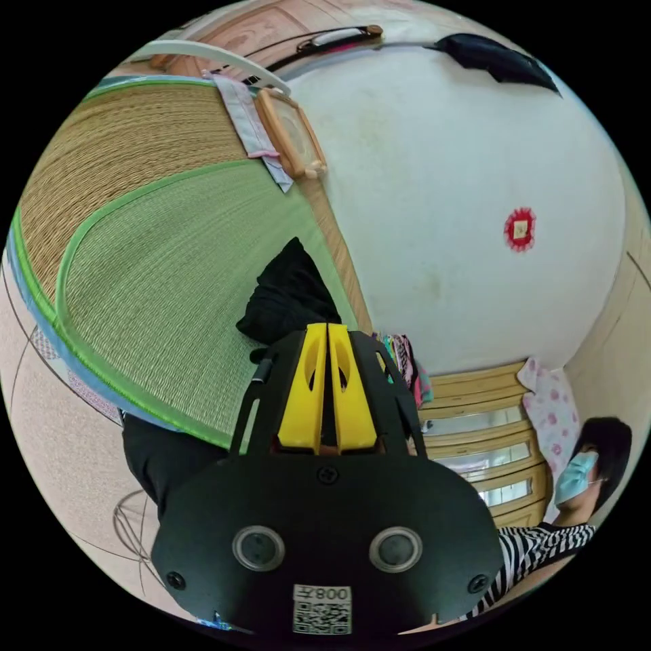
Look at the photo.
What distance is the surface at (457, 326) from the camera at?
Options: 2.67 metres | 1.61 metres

1.61 metres

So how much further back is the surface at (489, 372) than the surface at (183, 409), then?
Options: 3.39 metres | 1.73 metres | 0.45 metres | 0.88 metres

1.73 metres

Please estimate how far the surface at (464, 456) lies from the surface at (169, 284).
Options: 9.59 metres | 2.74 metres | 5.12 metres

2.74 metres

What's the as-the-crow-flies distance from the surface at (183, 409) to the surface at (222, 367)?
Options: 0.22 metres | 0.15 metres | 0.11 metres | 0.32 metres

0.11 metres

